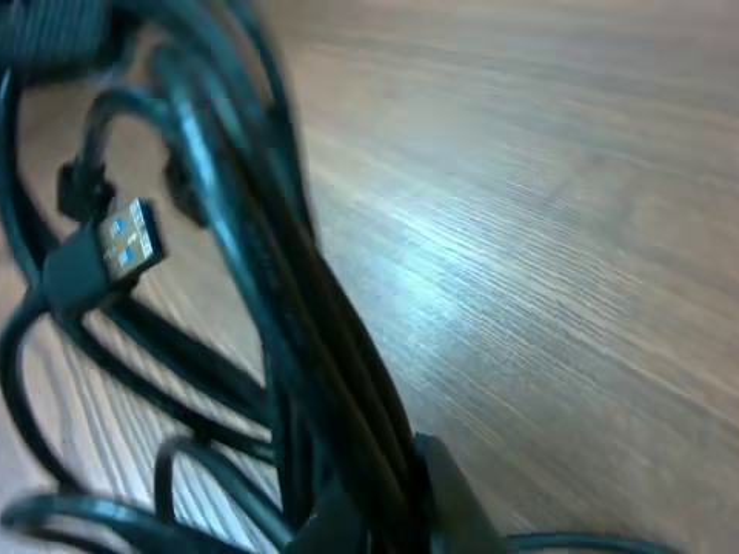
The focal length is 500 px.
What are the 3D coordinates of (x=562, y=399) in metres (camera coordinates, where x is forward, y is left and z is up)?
(0.217, -0.086, -0.054)

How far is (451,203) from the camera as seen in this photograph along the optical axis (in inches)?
11.85

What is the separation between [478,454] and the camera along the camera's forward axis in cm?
22.0

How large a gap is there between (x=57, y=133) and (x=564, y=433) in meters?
0.641

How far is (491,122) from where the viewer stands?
0.323 metres

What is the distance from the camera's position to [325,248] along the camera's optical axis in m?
0.326

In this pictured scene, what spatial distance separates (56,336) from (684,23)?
49.4 cm

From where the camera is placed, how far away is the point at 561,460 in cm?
20.4

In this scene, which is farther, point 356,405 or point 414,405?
point 414,405

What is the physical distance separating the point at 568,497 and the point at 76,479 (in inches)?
11.28

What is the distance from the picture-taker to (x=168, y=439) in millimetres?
292

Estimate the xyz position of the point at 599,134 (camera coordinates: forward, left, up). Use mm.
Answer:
(281, -134, 83)

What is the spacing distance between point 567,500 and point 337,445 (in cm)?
16.6

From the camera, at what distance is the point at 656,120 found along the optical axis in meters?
0.270

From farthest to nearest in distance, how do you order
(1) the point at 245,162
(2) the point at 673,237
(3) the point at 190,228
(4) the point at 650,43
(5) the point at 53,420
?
(3) the point at 190,228 → (5) the point at 53,420 → (4) the point at 650,43 → (2) the point at 673,237 → (1) the point at 245,162

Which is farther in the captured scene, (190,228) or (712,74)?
(190,228)

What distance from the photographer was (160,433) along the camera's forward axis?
0.999 feet
